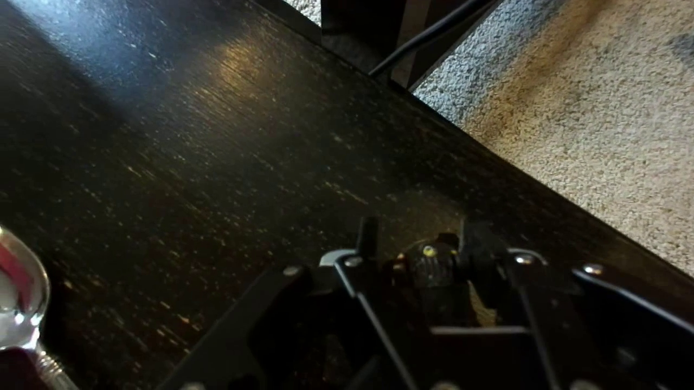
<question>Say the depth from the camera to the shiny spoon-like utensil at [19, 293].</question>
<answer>Around 0.145m.</answer>
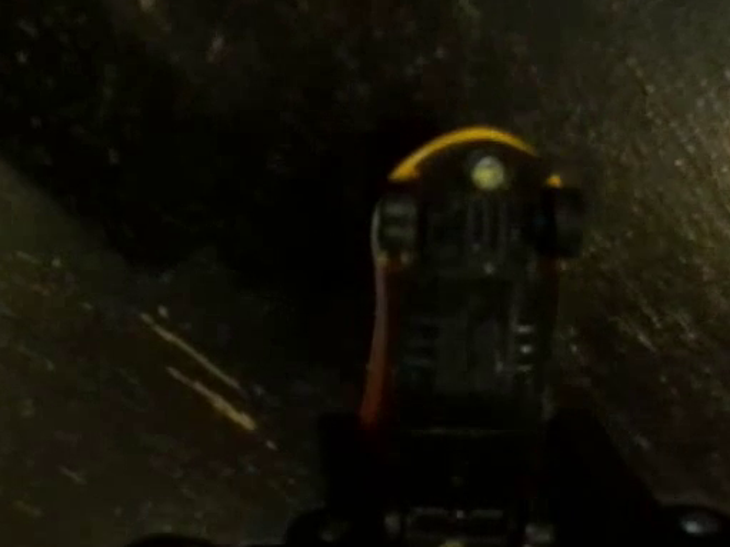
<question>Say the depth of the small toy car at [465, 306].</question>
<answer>Around 0.149m.</answer>
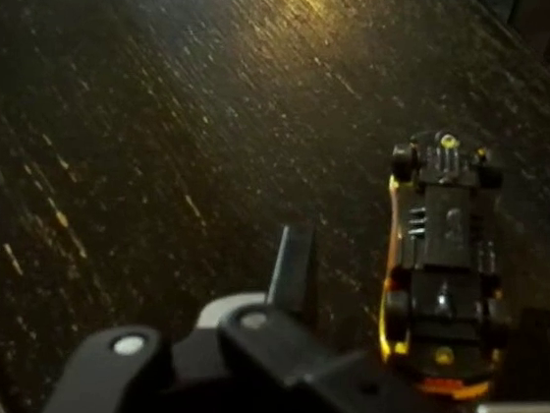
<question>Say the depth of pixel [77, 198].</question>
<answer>Around 0.214m.</answer>
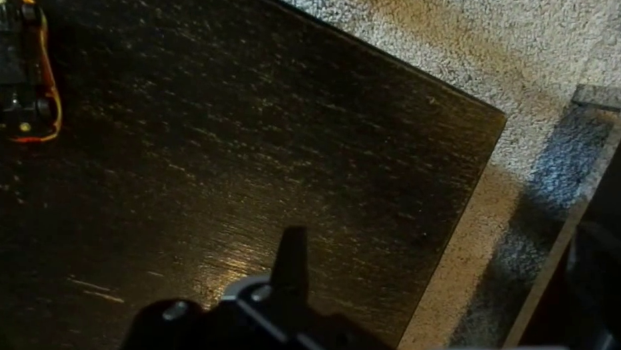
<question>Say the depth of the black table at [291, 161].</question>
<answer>Around 0.299m.</answer>
